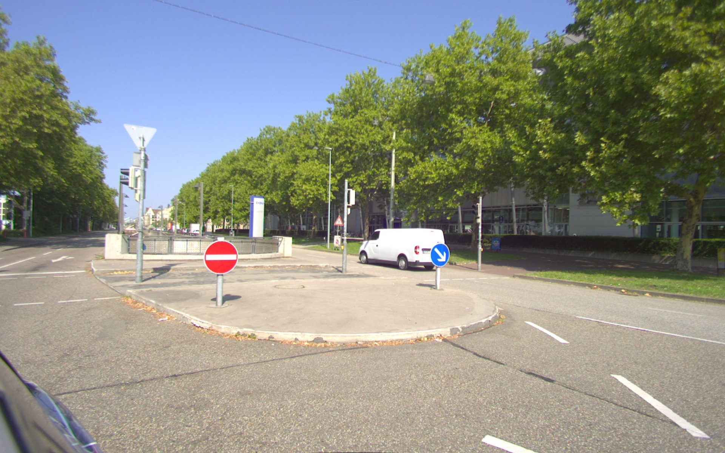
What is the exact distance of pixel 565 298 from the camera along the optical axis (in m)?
10.6

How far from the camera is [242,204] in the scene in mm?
58309

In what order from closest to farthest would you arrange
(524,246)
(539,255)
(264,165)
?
(539,255)
(524,246)
(264,165)

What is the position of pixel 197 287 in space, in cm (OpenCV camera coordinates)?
(-391, 148, 923)

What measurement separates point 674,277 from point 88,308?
19.9 metres

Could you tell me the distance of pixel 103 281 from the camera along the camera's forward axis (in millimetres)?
11305

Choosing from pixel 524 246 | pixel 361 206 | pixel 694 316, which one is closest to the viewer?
pixel 694 316

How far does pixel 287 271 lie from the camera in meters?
14.8

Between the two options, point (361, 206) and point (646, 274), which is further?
point (361, 206)

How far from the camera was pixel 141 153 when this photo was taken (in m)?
10.6

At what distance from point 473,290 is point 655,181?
352 inches

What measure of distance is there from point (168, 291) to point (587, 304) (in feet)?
33.9

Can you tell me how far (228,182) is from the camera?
71228 mm

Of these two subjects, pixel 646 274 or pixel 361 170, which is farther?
pixel 361 170

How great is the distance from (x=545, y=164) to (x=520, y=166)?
4.65 meters

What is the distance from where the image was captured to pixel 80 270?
1439 centimetres

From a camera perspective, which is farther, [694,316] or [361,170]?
[361,170]

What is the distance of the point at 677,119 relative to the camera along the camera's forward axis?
1274 cm

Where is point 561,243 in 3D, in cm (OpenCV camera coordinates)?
(1594, 137, 2938)

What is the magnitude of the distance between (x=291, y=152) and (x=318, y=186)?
15474 millimetres

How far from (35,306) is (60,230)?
83.3 metres

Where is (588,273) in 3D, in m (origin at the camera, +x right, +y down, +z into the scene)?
(10.47, 2.12, 17.00)

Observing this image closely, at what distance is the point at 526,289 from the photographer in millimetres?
12241
